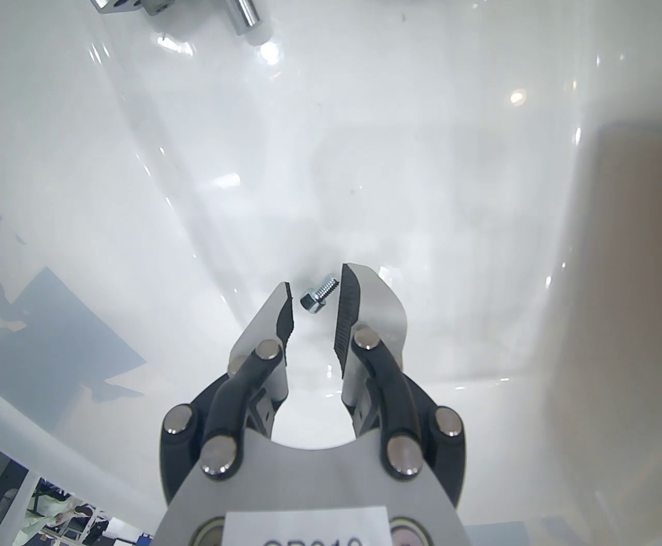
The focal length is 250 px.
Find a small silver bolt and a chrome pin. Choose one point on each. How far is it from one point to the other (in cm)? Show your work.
Small silver bolt: pixel (319, 294), depth ~ 14.0 cm
Chrome pin: pixel (246, 19), depth ~ 8.1 cm
Difference in the image plane ~ 10.6 cm
Depth difference = 14.0 - 8.1 = 5.9 cm
Total distance = sqrt(difference in the image plane**2 + depth difference**2) = sqrt(10.6**2 + 5.9**2) = 12.1 cm
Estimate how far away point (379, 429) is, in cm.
6.2
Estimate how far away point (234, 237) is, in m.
0.130
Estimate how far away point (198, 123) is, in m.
0.103
